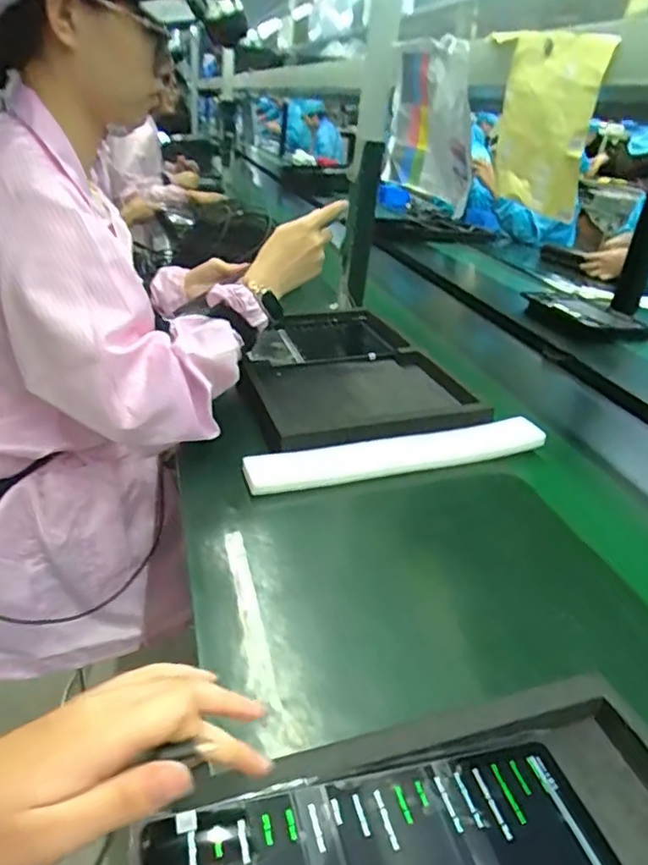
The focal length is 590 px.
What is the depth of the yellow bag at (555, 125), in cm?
64.1
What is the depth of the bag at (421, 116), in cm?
89.4
